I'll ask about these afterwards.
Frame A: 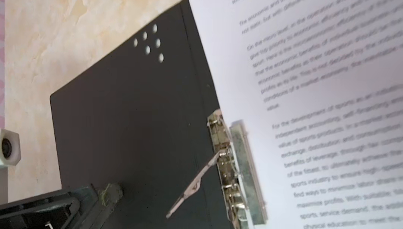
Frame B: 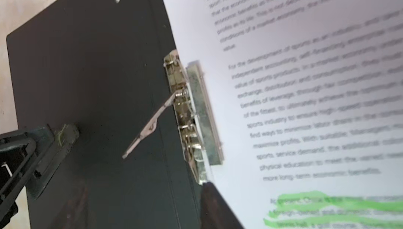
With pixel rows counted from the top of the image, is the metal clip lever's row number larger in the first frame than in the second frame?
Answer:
yes
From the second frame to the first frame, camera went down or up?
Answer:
up
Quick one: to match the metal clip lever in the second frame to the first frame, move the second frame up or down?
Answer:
down
